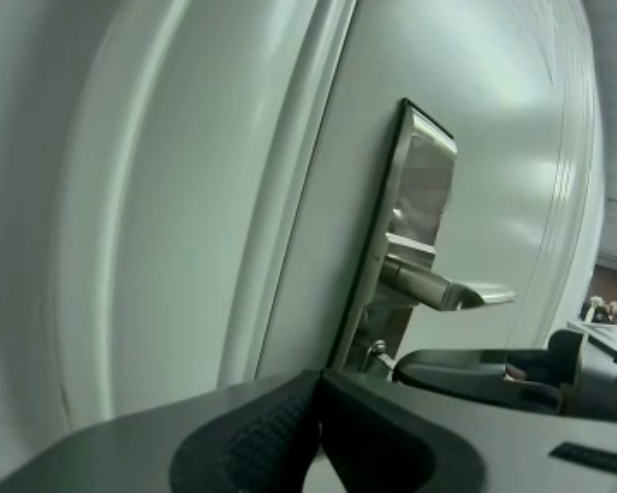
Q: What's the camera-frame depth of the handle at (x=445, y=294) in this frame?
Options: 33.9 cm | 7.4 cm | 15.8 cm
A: 15.8 cm
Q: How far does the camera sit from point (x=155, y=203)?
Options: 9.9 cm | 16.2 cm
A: 9.9 cm
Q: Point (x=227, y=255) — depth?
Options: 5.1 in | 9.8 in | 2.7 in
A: 5.1 in
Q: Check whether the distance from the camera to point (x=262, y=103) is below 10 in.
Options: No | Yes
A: Yes
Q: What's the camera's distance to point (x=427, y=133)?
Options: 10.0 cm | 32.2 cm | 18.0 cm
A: 18.0 cm
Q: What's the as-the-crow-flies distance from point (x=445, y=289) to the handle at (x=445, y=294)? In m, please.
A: 0.003 m
